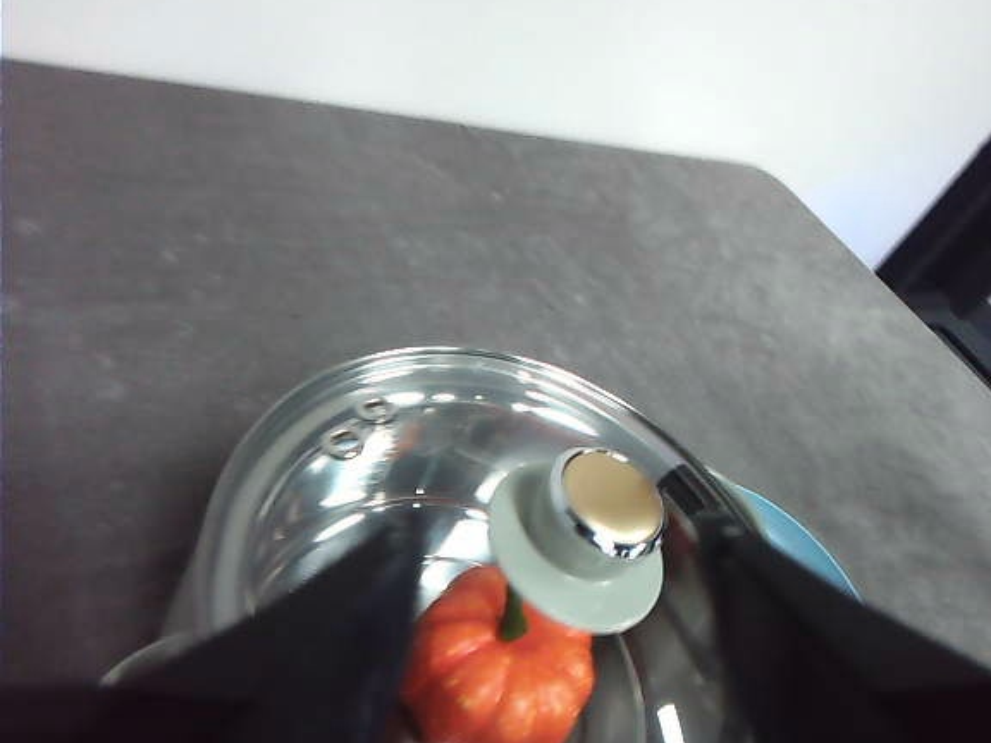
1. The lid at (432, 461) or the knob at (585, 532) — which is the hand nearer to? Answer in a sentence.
Of the lid at (432, 461) and the knob at (585, 532), the manipulator's fingertips sit nearer to the knob.
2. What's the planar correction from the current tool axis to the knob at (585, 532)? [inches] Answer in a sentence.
The alignment correction needed for the knob at (585, 532) in the end effector's frame is 0.3 inches right and 2.5 inches down.
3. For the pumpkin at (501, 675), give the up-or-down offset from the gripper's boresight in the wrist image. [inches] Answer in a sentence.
The tool-frame vertical offset from the gripper line to the pumpkin at (501, 675) comes out to 5.5 inches down.
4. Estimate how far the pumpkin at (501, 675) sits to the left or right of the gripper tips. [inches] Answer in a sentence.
To be in line with the pumpkin at (501, 675), the fingertips should slide 0.9 inches left.
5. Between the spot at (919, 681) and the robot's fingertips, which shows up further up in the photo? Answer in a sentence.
The robot's fingertips are further up in the photo.
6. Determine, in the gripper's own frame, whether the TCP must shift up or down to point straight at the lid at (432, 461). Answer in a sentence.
For pointing at the lid at (432, 461), the required vertical shift in the tool frame is down.
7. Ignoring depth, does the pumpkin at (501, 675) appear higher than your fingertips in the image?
No.
